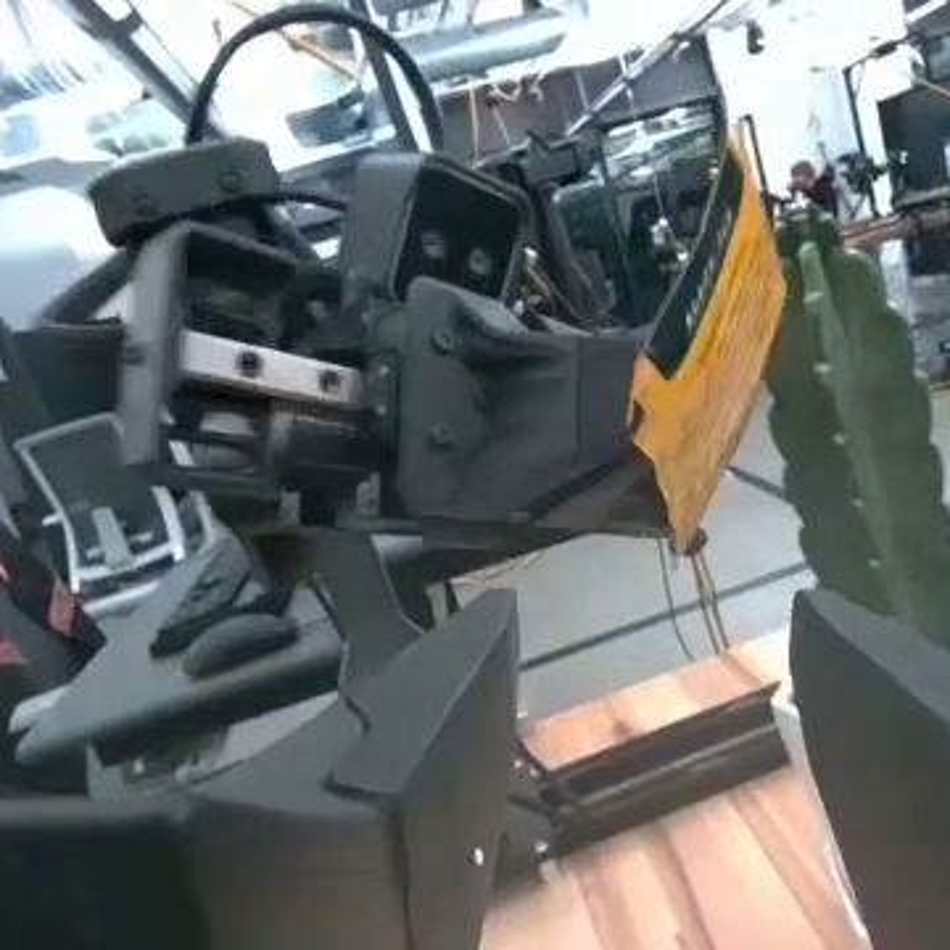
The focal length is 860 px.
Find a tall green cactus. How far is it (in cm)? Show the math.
Pixel: (851, 399)
Edge pixels: (781, 454), (931, 424)
Size in the image = √((931 - 781)² + (454 - 424)²) = 153 px
Real size ≈ 6.6 cm
Depth = focal length × real size / size in the image = 860 × 6.6 / 153 = 37.1 cm
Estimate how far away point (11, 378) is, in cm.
449.3
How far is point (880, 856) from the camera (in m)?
0.084
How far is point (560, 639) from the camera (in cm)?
276.9
